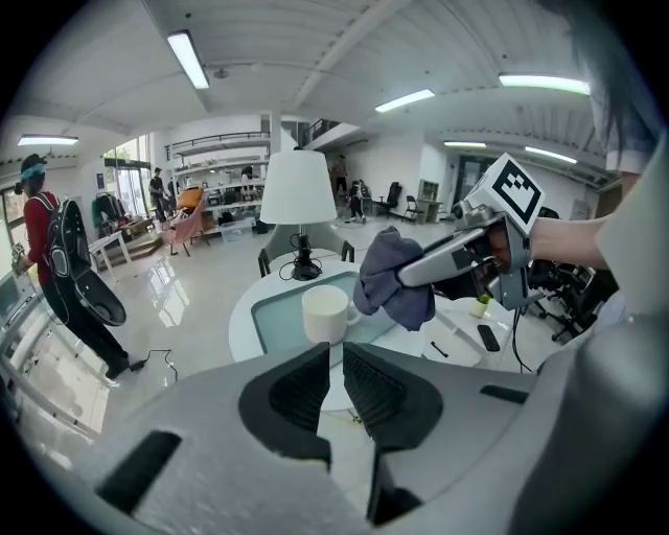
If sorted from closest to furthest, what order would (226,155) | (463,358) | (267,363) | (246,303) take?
(267,363)
(246,303)
(463,358)
(226,155)

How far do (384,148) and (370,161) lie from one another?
640mm

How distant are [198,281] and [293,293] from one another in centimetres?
187.4

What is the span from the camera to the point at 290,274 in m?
0.527

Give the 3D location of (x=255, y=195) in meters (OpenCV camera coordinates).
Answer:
(-1.613, -1.445, 2.898)

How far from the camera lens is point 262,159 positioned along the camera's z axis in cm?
273.9

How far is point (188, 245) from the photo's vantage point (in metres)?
2.408

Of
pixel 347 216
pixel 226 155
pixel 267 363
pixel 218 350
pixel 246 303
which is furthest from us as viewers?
pixel 347 216

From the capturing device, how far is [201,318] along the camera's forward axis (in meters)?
1.107

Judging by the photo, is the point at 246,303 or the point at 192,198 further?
the point at 192,198

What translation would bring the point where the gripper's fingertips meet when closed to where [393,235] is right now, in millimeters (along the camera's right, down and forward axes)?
(56, -86, 52)

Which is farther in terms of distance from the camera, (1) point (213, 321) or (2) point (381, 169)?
(2) point (381, 169)

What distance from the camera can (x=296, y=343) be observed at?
30.1 centimetres

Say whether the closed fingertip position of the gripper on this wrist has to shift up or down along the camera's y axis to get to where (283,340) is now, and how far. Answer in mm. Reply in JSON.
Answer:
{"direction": "down", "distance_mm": 103}

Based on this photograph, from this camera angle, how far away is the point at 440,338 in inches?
26.04

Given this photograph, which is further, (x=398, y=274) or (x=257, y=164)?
(x=257, y=164)

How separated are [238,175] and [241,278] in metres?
2.397

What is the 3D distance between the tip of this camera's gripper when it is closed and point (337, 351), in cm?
20.6

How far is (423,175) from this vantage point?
3781 millimetres

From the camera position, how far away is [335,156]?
5.449 m

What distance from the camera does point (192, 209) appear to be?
2.054 meters

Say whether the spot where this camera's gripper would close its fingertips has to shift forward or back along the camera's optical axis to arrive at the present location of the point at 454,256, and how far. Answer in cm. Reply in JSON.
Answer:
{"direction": "forward", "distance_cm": 2.3}

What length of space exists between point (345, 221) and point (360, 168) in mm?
2716

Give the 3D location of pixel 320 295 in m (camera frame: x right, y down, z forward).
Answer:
(-0.026, 0.056, 0.297)

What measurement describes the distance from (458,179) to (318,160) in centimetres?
667.6

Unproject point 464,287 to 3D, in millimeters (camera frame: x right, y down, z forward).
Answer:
(161, 27, 162)

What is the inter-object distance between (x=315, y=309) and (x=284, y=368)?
0.204 meters
